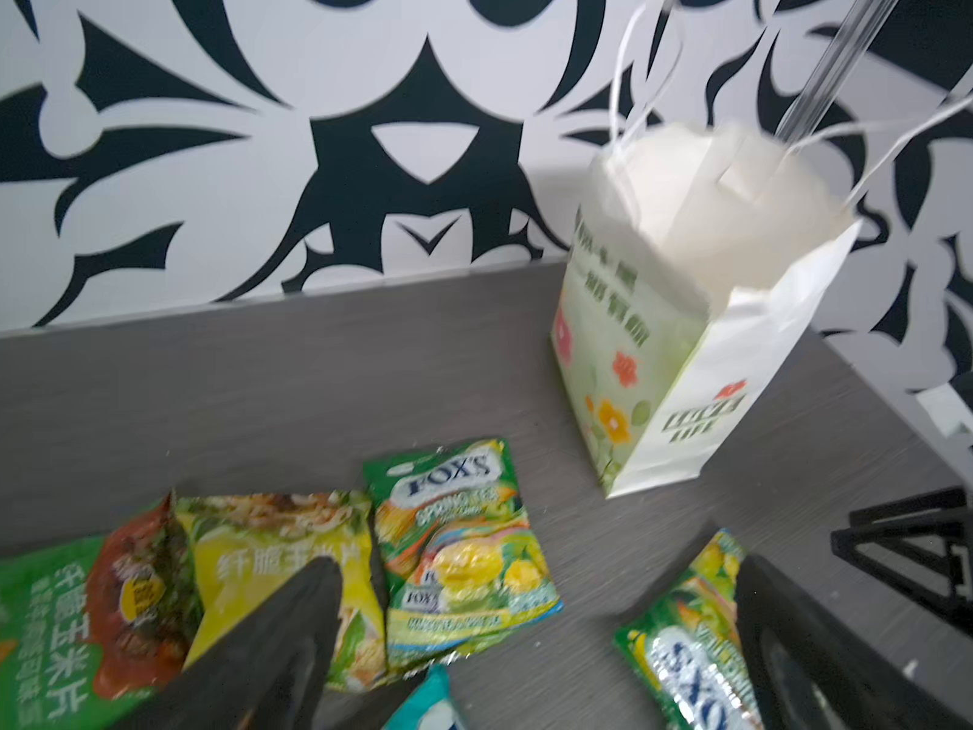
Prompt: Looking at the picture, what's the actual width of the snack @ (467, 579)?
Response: 117 millimetres

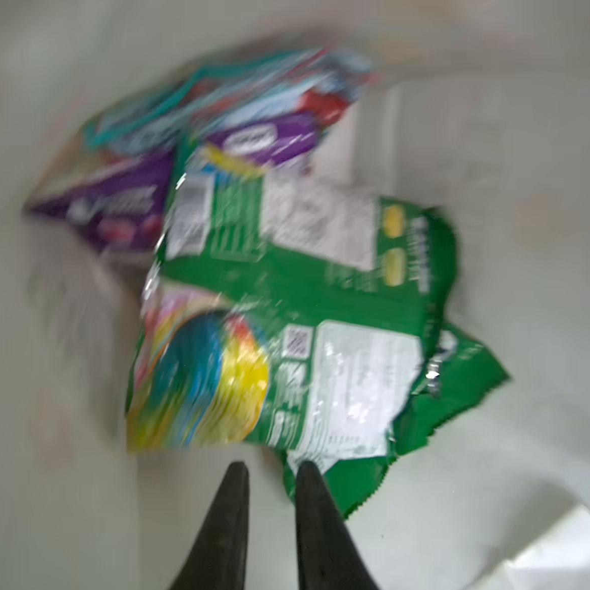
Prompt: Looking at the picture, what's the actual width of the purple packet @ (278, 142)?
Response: 20 millimetres

